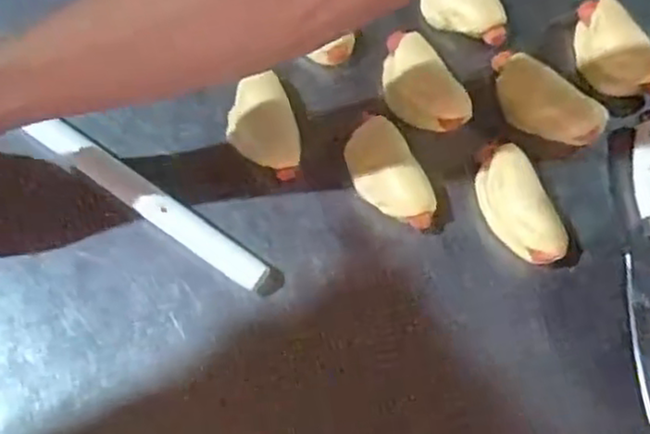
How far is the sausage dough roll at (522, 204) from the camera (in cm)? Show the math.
Opposite edges: (487, 148), (551, 264)
Physical size ≈ 9.1 cm
Size in the image = √((551 − 487)² + (264 − 148)²) = 132 px
Focal length ≈ 700 px
Distance from the camera = focal length × physical size / size in the image = 700 × 9.1 / 132 = 48.3 cm
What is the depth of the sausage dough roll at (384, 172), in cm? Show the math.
Opposite edges: (363, 120), (428, 229)
Physical size ≈ 8.9 cm
Size in the image = √((428 − 363)² + (229 − 120)²) = 127 px
Distance from the camera = focal length × physical size / size in the image = 700 × 8.9 / 127 = 49.1 cm
